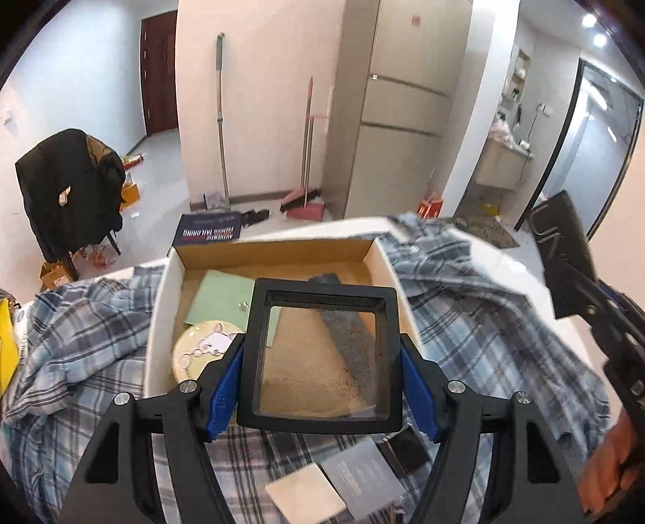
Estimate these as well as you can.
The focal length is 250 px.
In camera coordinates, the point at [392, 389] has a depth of 9.5 cm.
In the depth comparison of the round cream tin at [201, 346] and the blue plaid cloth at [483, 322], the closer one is the round cream tin.
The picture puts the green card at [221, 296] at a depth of 25.0 cm.
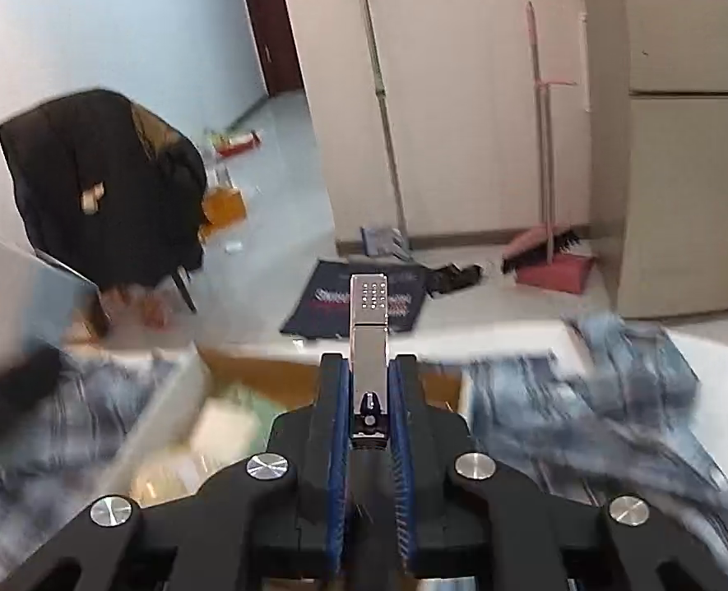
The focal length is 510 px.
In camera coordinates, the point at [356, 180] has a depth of 177.1 cm.
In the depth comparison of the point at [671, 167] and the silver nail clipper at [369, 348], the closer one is the silver nail clipper at [369, 348].
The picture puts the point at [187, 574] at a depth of 5.4 cm.
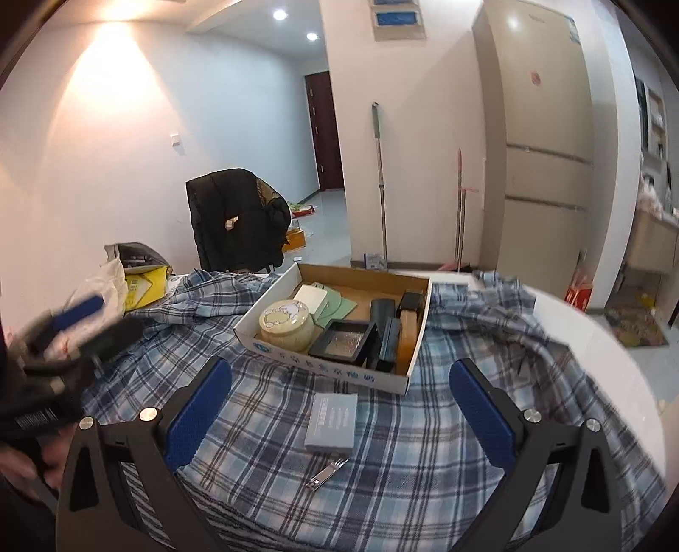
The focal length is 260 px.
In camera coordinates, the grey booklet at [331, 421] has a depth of 23.5 cm.
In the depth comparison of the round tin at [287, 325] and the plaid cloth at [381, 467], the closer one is the plaid cloth.
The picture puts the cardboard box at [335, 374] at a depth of 29.4 cm.
